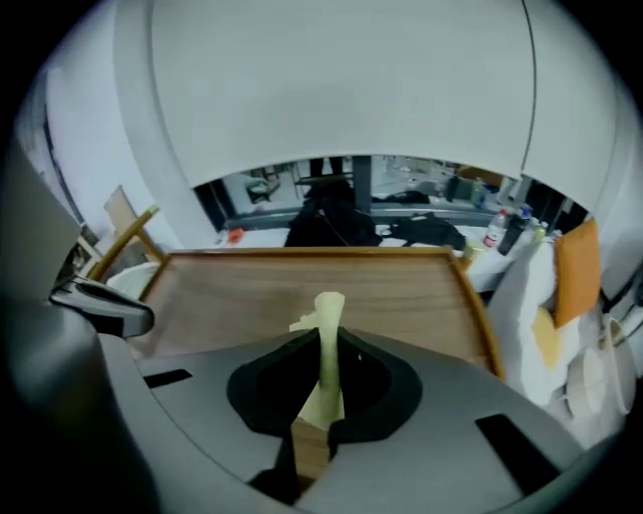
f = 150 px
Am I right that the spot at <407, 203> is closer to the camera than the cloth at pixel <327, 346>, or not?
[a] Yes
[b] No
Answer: b
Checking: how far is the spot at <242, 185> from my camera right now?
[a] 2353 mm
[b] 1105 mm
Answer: b
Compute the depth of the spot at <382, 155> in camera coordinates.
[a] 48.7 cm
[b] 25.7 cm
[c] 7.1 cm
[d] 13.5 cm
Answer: a
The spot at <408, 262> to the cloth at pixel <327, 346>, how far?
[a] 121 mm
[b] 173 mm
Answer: b
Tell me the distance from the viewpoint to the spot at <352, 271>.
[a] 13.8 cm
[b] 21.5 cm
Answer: b
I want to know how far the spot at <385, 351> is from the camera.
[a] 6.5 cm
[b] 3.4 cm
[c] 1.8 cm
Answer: a
